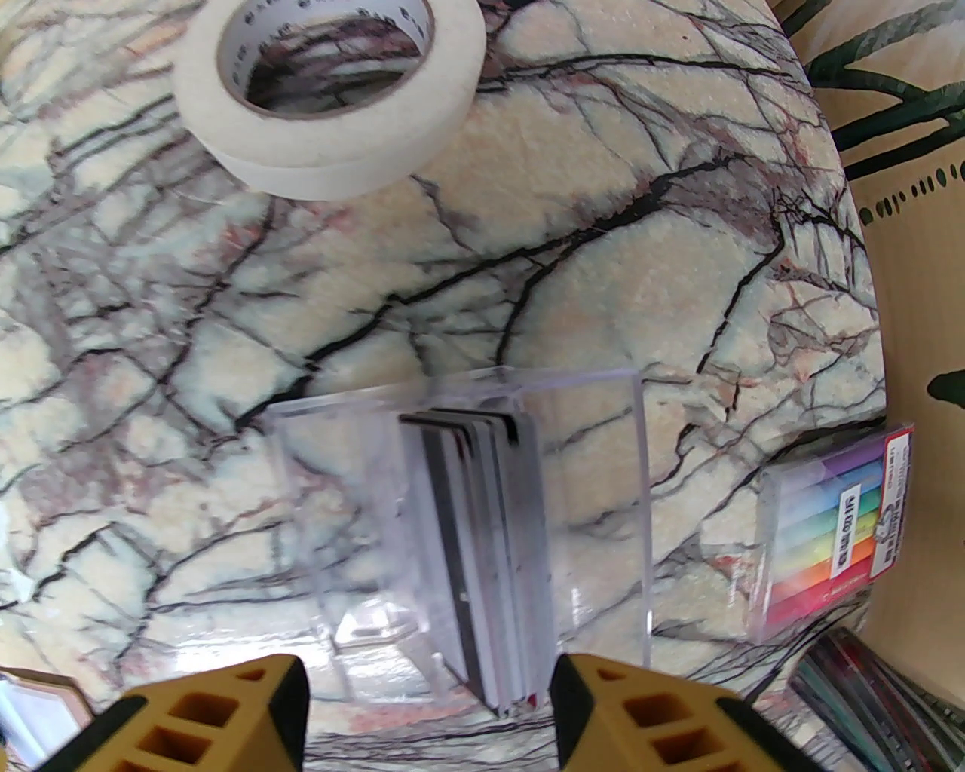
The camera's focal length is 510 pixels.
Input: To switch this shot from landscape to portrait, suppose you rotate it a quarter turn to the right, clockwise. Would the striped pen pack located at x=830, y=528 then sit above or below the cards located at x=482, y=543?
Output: below
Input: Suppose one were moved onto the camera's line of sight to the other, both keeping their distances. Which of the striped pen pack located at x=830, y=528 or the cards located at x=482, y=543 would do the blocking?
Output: the cards
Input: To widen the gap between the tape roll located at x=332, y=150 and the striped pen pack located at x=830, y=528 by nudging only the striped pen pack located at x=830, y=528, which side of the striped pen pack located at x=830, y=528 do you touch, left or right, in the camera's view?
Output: left
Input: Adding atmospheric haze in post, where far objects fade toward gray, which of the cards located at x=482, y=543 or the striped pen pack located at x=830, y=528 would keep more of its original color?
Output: the cards
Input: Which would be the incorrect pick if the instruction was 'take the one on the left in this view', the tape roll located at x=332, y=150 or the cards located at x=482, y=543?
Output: the cards
